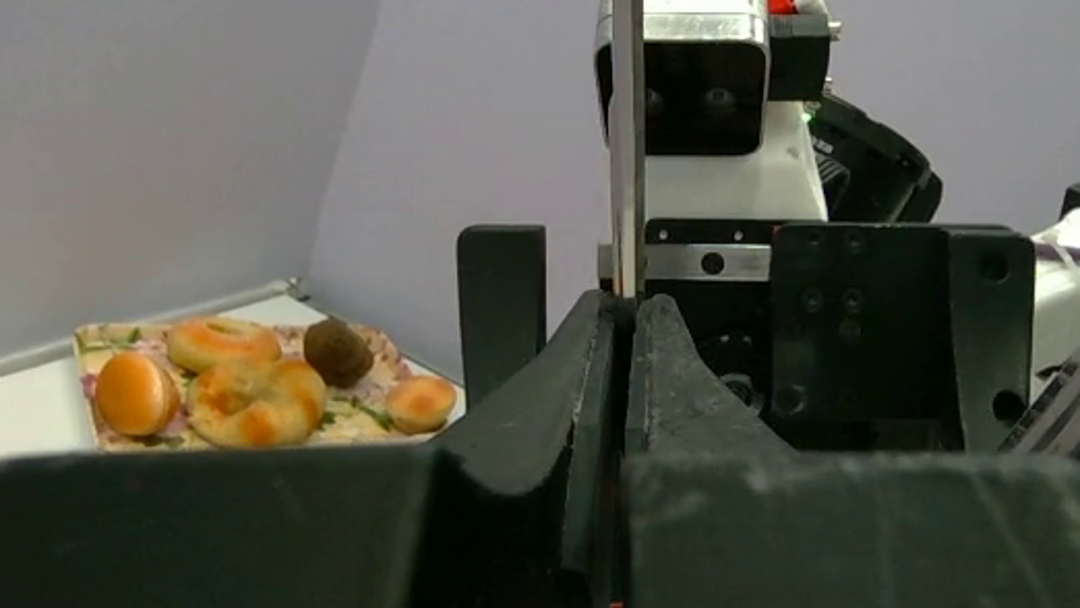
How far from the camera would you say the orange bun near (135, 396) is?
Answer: 635 millimetres
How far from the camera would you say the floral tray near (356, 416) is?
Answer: 777 millimetres
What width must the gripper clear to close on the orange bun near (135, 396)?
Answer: 70 millimetres
